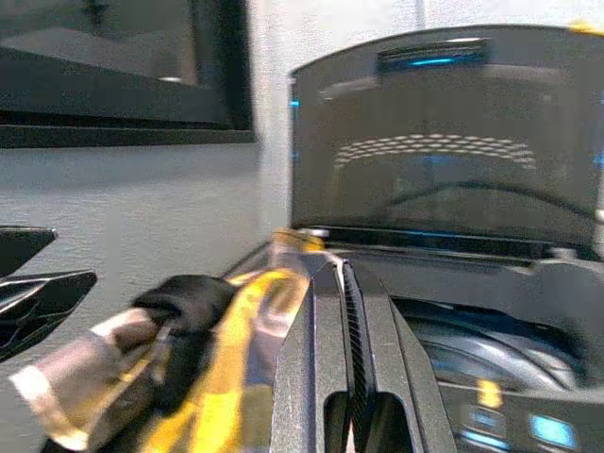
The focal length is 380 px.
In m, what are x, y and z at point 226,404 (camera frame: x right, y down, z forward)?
(-0.049, 0.117, 0.241)

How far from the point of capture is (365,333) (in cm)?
7.8

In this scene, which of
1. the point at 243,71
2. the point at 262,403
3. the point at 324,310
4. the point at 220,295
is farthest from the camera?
the point at 243,71

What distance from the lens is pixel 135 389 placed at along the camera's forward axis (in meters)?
0.262

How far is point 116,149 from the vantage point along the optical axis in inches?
20.77

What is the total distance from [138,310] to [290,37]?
2.212 feet

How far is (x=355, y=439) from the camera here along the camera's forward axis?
0.073m

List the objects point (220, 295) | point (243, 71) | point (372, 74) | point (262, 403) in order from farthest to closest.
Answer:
point (243, 71)
point (372, 74)
point (220, 295)
point (262, 403)

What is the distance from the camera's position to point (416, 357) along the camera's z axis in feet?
0.244

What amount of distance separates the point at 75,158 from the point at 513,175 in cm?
57.4

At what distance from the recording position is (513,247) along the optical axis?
51.2cm

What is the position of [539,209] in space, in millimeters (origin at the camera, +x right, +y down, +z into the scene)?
(315, -15, 504)

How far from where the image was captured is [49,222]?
44.4 centimetres

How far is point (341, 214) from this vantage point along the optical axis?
0.618 meters

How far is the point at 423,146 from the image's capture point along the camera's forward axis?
21.79 inches

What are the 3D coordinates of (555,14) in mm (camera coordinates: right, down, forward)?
(406, -333, 611)

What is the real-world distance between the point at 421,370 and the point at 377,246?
1.704ft

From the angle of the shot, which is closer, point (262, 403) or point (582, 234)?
point (262, 403)

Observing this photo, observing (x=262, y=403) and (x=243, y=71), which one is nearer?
(x=262, y=403)

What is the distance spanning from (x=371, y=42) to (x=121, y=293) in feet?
1.683

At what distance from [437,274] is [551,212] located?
167 millimetres

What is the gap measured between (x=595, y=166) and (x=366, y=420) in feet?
1.775
